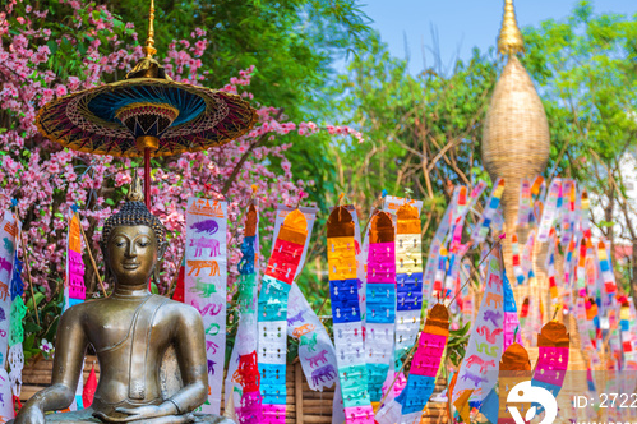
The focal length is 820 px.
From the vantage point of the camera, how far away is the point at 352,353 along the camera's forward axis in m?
4.60

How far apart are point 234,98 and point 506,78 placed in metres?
5.56

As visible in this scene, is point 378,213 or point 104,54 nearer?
point 378,213

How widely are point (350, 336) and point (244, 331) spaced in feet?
1.97

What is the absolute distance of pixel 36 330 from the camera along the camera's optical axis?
4949mm

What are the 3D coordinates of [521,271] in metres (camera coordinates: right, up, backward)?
(1.92, -0.56, -7.92)

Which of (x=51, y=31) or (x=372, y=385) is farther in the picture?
(x=51, y=31)

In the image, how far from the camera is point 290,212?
471cm

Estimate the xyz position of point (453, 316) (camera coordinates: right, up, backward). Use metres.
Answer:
(1.12, -0.87, -6.91)

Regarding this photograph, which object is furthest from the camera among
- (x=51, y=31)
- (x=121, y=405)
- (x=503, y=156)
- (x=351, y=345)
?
(x=503, y=156)

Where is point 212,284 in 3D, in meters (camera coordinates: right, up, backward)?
(-0.61, -0.42, -4.72)

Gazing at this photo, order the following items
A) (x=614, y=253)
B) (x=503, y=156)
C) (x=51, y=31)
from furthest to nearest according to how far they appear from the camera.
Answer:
(x=614, y=253) > (x=503, y=156) > (x=51, y=31)

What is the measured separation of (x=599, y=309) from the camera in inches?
298

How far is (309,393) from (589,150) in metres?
11.2

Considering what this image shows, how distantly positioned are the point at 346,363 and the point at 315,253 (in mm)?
7601

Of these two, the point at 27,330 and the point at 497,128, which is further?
the point at 497,128

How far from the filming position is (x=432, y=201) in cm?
1495

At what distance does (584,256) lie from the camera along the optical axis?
7583mm

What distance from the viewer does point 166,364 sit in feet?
13.8

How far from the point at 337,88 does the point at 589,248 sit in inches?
258

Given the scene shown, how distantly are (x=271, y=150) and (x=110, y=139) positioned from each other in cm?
280

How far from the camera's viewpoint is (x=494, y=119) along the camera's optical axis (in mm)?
9364

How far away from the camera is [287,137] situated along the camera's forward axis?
8.90m
